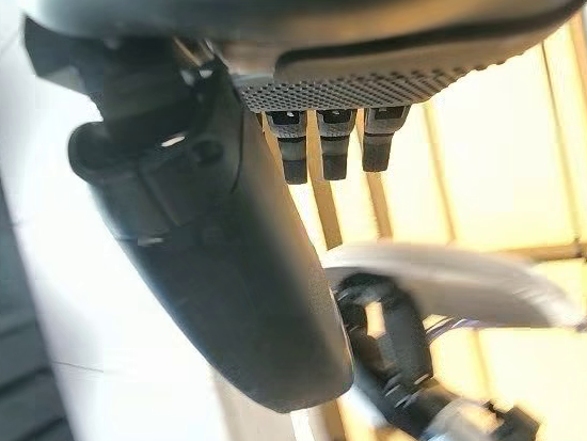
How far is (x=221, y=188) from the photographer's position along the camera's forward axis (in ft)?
0.182

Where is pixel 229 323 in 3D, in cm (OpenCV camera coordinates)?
(-1.4, 2.2, 7.0)

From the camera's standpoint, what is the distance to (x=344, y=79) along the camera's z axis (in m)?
0.066

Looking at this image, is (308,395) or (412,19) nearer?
(412,19)

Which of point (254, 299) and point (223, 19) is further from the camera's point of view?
point (254, 299)

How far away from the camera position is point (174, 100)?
50 millimetres

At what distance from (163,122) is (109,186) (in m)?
0.013

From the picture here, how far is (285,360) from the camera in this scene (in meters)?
0.080

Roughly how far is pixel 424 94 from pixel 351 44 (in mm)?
31

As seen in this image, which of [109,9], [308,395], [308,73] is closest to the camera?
[109,9]

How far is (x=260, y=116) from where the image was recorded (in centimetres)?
14.6

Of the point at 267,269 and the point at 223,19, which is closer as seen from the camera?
the point at 223,19

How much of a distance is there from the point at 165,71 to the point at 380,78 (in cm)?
4.0

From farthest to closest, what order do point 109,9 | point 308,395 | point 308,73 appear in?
point 308,395
point 308,73
point 109,9

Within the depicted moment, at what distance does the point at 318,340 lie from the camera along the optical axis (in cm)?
8.2

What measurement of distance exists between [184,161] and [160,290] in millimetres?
29

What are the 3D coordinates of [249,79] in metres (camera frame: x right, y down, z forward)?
(-0.009, -0.028, 0.068)

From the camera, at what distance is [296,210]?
7.3 cm

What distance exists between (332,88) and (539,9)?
37 mm

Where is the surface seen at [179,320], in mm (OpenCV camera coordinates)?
(-25, 22, 71)

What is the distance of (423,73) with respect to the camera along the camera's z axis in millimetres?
64

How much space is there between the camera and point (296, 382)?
8.6 cm

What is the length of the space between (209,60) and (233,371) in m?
0.068
